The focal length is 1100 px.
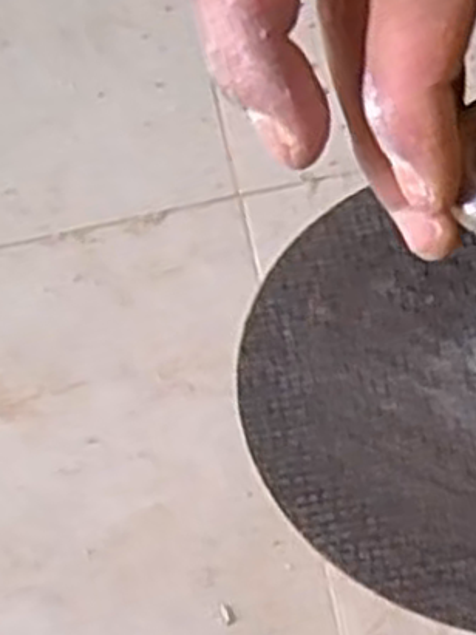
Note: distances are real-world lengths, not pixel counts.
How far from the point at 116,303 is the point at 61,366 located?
33mm

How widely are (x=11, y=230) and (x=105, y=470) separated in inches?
4.16

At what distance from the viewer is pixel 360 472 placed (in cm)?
19.3

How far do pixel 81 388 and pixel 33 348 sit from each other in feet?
0.083

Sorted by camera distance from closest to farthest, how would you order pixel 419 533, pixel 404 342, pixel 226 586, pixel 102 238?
pixel 419 533 → pixel 404 342 → pixel 226 586 → pixel 102 238

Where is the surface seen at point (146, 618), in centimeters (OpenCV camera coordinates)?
(-3.4, 11.1, 40.2)

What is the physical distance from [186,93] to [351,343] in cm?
27.1

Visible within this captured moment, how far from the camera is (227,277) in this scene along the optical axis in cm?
43.5

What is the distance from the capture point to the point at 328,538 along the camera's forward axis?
0.186 m

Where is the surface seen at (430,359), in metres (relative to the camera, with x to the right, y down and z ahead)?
(0.036, 0.008, 0.205)

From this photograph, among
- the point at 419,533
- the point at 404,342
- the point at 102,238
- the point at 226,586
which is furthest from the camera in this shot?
the point at 102,238

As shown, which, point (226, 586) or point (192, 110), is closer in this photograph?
point (226, 586)

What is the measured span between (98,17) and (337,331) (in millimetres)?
301

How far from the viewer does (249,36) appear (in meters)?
0.173

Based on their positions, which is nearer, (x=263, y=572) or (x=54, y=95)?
(x=263, y=572)

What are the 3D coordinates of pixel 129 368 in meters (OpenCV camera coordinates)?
(-0.042, 0.020, 0.430)

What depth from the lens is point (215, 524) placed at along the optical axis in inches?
16.14

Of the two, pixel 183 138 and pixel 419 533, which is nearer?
pixel 419 533

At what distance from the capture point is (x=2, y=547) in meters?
0.411

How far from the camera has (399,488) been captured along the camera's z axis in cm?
19.0

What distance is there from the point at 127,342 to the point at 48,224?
59 mm

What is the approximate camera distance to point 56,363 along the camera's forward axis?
0.432 m

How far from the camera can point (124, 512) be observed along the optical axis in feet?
1.352
